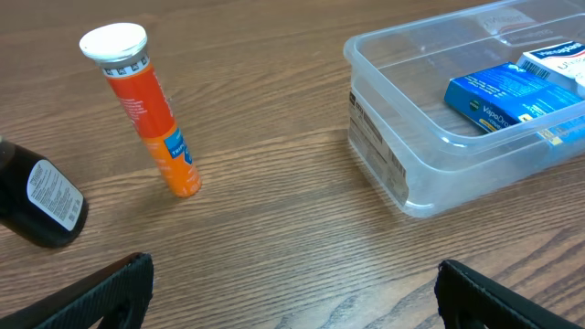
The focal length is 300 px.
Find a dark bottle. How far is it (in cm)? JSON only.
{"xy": [43, 205], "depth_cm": 20.3}
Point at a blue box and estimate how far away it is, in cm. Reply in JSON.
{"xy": [500, 96], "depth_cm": 28.0}
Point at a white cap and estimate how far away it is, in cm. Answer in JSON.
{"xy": [111, 44], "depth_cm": 15.8}
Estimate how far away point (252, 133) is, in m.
0.309
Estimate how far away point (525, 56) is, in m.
0.317
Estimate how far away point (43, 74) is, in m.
0.394
